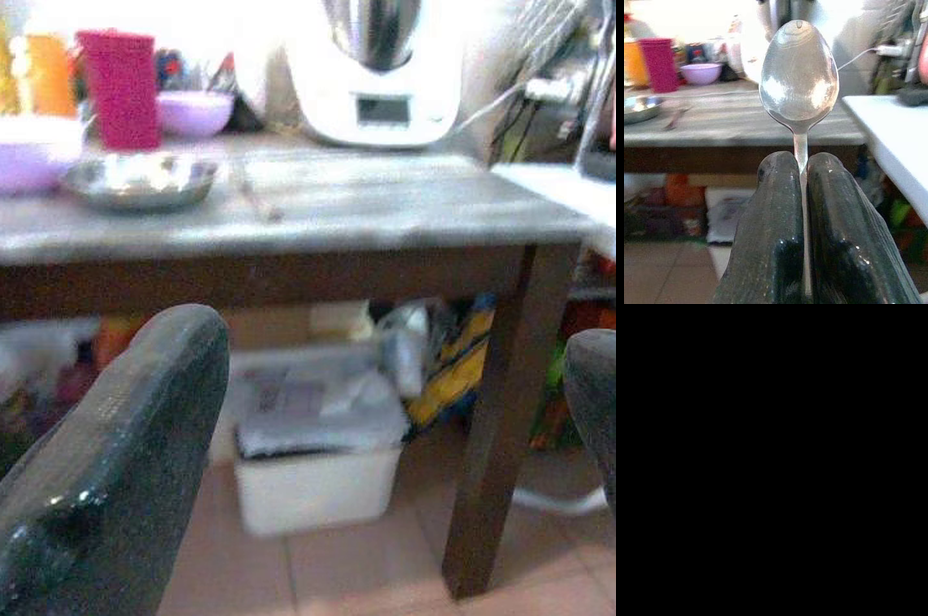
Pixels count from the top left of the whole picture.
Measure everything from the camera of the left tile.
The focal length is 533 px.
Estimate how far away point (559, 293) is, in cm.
62.3
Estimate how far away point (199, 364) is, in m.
0.085
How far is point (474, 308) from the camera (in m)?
0.988
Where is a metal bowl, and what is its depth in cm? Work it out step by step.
Pixel: (141, 178)
Edges: (64, 182), (212, 182)
Size in pixels = 212 − 64 = 148 px
True size ≈ 14.0 cm
Distance from the camera = focal length × true size / size in pixels = 533 × 14.0 / 148 = 50.4 cm
